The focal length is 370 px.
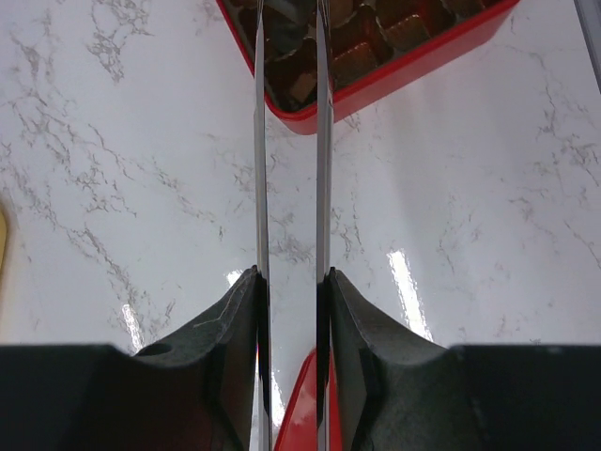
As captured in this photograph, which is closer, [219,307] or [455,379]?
[455,379]

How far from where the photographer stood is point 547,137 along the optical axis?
0.273 metres

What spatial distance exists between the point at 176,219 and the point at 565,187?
31.7 centimetres

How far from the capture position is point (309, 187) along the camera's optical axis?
0.307 meters

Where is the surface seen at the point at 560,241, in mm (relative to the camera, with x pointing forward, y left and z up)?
(275, -198, -12)

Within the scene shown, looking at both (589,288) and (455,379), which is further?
(589,288)

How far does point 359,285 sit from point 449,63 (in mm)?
188

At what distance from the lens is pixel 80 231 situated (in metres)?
0.349

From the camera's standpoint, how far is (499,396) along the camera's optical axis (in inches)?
1.23

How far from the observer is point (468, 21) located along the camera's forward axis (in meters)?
0.226

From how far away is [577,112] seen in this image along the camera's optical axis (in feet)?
0.881

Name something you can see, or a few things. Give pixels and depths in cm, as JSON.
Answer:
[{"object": "box", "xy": [413, 66], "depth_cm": 25.0}]

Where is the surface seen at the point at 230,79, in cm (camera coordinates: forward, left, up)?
(31.4, 5.9, 12.6)

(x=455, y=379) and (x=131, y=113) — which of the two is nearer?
(x=455, y=379)

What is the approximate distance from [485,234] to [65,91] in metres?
0.395

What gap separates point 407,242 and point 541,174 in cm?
11.2

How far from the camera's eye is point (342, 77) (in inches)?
11.45

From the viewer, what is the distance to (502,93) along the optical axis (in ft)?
0.908
